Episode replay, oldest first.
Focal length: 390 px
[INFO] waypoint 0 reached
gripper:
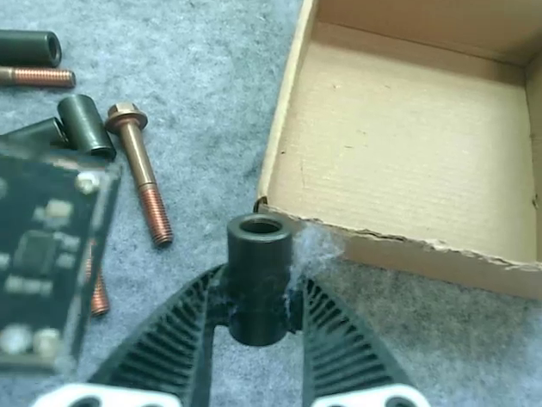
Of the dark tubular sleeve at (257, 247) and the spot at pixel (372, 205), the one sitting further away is the spot at pixel (372, 205).
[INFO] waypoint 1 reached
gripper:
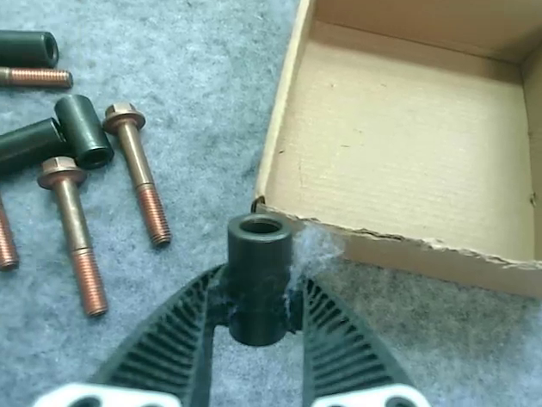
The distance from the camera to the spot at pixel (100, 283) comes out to 173 mm.
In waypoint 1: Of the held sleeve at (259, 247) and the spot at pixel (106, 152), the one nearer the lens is the held sleeve at (259, 247).
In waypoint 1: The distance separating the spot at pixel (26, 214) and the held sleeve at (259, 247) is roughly 141 mm.
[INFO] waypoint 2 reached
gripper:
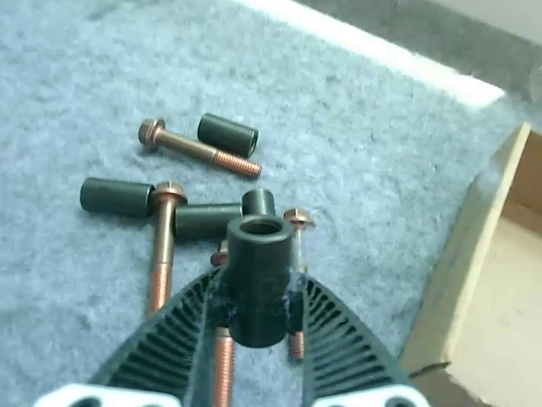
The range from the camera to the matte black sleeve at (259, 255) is 101 mm.
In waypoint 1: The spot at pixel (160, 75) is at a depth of 222 mm.
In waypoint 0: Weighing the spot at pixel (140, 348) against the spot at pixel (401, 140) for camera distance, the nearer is the spot at pixel (140, 348).
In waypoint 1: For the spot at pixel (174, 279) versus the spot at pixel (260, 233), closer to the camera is the spot at pixel (260, 233).
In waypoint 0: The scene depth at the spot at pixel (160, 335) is 91 mm.
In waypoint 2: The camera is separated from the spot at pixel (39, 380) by 162 mm.
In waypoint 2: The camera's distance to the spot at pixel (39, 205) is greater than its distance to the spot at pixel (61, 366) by 42 mm.
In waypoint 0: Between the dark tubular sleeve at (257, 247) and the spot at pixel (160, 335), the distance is 31 mm.
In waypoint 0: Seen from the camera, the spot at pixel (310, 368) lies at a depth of 86 mm.
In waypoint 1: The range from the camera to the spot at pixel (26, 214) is 186 mm.
